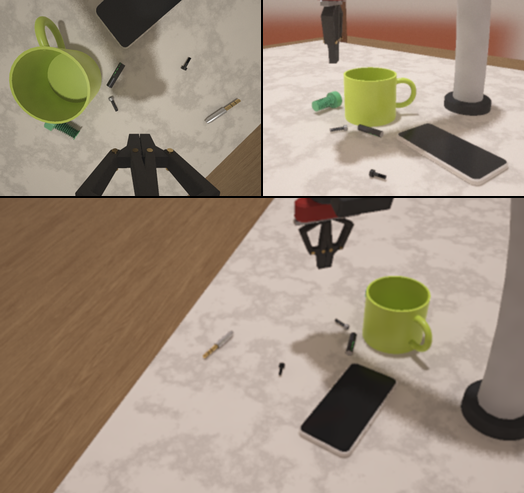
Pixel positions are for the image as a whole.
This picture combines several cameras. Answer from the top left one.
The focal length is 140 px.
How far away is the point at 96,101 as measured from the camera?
248 millimetres

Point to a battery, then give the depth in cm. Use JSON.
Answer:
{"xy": [115, 75], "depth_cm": 22.6}

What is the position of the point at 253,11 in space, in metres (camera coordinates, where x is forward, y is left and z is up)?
(0.215, -0.189, 0.132)

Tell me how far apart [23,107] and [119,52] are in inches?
5.92

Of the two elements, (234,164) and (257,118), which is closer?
(257,118)

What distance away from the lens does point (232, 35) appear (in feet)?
0.734

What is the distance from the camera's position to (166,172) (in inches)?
11.65

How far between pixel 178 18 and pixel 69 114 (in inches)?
8.44

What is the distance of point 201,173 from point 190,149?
0.069 meters

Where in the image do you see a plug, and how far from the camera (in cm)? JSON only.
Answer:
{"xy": [221, 112], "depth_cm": 25.0}

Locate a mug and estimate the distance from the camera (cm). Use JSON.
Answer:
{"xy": [53, 78], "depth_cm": 23.1}

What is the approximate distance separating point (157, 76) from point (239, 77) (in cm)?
14.4

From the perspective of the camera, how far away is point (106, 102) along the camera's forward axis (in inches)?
9.80

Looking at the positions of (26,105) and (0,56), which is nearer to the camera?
(26,105)

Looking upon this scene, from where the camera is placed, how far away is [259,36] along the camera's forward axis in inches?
8.88

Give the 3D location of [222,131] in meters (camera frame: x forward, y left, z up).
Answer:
(0.272, -0.179, -0.065)

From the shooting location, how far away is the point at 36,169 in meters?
0.284

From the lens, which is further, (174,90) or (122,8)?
(174,90)

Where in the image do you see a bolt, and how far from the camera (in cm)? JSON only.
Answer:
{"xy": [113, 103], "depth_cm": 24.2}

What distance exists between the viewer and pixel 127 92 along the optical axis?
0.245 meters

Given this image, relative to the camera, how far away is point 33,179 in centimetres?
29.1
